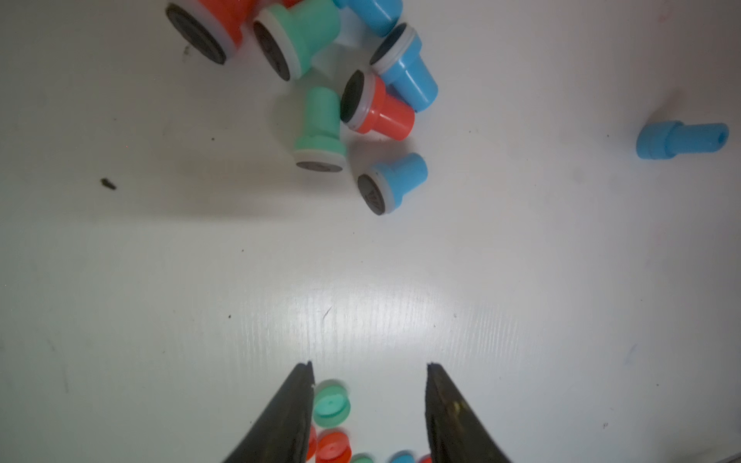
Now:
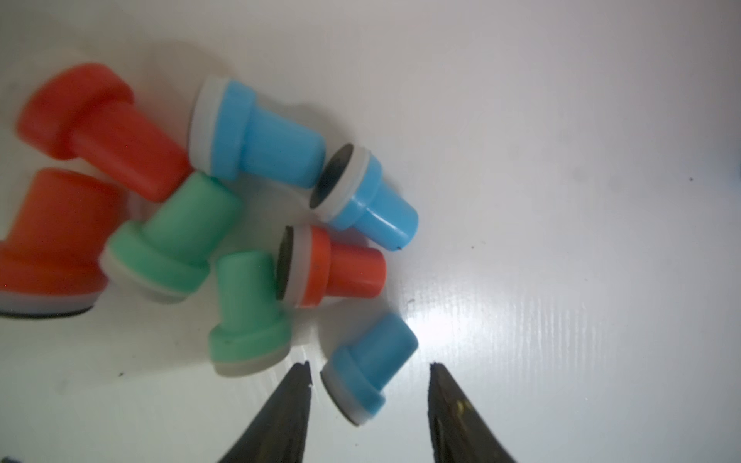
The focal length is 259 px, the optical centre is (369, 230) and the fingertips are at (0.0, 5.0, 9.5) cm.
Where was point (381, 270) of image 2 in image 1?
[411, 118]
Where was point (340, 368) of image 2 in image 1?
[380, 167]
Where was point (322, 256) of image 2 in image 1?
[379, 97]
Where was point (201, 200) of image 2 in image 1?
[325, 9]
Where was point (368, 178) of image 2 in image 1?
[411, 48]
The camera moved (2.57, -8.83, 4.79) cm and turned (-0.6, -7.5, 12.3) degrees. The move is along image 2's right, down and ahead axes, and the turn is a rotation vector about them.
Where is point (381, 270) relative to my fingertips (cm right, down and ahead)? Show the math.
Match in image 1: (411, 118)
Lens distortion: small
Corrected for the turn = (411, 118) rotated by (0.6, 7.5, -12.3) degrees = (421, 102)
Shift in y = 102 - 270 = -168 px
Pixels from centre = 102 - 230 = -128 px
Depth = (focal length * move down - pixels from centre * move ahead) / shift = (259 * (-8.83) - (-128) * 4.79) / (-168) = (-2286.97 - (-613.12)) / (-168) = -1673.85 / (-168) = 10.0 cm
Right of the camera = (x - centre x) * depth / focal length = (381 - 369) * 10.0 / 259 = 0.5 cm
Down from the camera = (y - centre y) * depth / focal length = (270 - 230) * 10.0 / 259 = 1.5 cm
Offset = (right, down, depth) - fingertips = (0.5, 1.5, 10.0) - (0.0, 5.0, 9.5) = (0.5, -3.5, 0.5) cm
Between the fingers? no
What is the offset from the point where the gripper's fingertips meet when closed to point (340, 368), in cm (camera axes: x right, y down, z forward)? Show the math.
Match in image 1: (380, 167)
Lens distortion: small
Corrected for the turn = (380, 167) rotated by (0.6, 7.5, -12.3) degrees = (400, 159)
Shift in y = 159 - 368 = -209 px
Pixels from centre = 159 - 230 = -71 px
Depth = (focal length * move down - pixels from centre * move ahead) / shift = (259 * (-8.83) - (-71) * 4.79) / (-209) = (-2286.97 - (-340.09)) / (-209) = -1946.88 / (-209) = 9.3 cm
Right of the camera ≈ -1.0 cm
Down from the camera ≈ 4.7 cm
Offset = (right, down, depth) - fingertips = (-1.0, 4.7, 9.3) - (0.0, 5.0, 9.5) = (-1.0, -0.3, -0.2) cm
Between the fingers? yes
